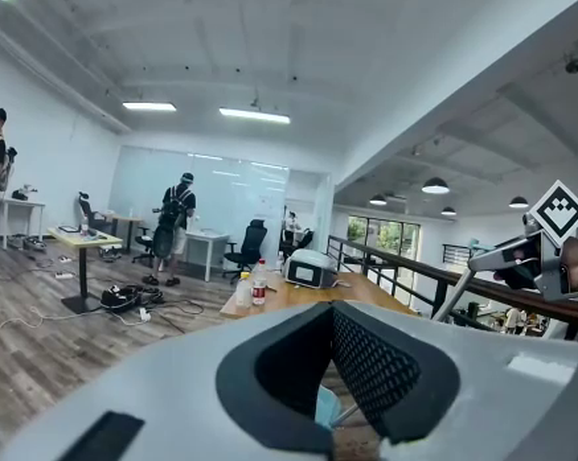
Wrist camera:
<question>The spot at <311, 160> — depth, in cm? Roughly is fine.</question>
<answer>435 cm, roughly.</answer>
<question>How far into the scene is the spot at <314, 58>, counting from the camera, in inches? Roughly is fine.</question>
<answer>The camera is 98 in from the spot at <314, 58>.</answer>
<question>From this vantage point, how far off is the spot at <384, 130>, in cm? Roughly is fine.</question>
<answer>Its depth is about 193 cm.</answer>
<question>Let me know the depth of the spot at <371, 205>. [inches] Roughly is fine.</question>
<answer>That's 254 in.</answer>
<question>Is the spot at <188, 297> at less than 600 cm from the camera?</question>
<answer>Yes.</answer>
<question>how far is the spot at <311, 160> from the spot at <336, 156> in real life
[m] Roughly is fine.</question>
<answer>About 0.61 m apart.</answer>
